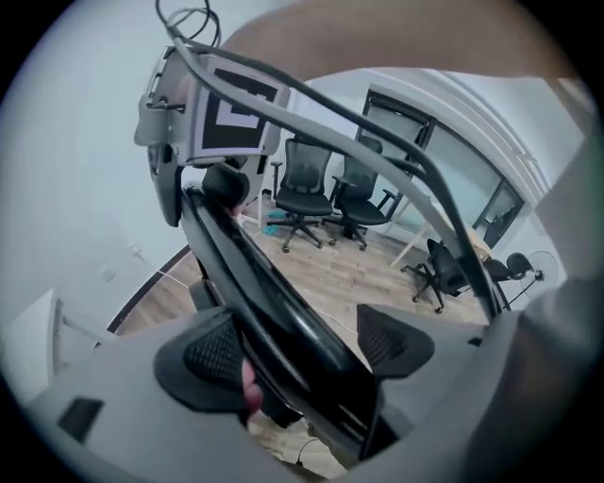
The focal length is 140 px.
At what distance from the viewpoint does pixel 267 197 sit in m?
2.12

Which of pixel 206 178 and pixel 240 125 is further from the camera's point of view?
pixel 206 178

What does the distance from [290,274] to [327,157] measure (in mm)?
1284

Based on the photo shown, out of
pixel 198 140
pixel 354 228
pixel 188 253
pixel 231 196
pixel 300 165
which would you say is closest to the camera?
pixel 198 140

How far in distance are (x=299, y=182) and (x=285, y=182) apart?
155 millimetres

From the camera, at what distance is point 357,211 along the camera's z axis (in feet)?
4.55

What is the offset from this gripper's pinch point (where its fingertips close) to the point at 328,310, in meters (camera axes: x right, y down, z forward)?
(0.216, 0.503, 0.920)

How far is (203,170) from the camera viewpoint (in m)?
1.01

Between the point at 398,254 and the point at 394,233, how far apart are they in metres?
0.45

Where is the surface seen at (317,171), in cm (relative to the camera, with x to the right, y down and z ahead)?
(18.8, -74.5, 144.9)

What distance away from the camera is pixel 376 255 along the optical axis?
1635mm

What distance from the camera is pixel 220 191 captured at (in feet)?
0.47

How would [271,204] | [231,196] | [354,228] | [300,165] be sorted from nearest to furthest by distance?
[231,196] < [300,165] < [354,228] < [271,204]

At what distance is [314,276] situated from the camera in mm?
1243

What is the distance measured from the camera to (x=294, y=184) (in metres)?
1.50

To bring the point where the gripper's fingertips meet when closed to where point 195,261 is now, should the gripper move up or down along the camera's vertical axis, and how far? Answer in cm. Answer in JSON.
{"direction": "down", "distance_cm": 14.2}

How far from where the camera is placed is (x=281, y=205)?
114.2cm

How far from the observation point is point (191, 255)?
1.12m

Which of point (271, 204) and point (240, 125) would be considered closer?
point (240, 125)

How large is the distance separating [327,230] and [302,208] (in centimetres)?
74.8

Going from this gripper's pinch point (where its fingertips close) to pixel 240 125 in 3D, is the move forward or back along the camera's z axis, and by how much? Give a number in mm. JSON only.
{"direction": "back", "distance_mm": 33}

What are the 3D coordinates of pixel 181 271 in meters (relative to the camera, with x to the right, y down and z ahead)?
(-1.000, 0.267, 0.984)

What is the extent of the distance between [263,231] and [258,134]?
1.49m

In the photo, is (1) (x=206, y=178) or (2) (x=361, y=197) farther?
(2) (x=361, y=197)

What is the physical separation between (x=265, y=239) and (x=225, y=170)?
4.504 ft

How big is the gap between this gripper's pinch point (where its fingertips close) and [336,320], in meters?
1.07

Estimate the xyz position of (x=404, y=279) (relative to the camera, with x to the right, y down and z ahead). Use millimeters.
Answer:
(1219, 470, 1417)
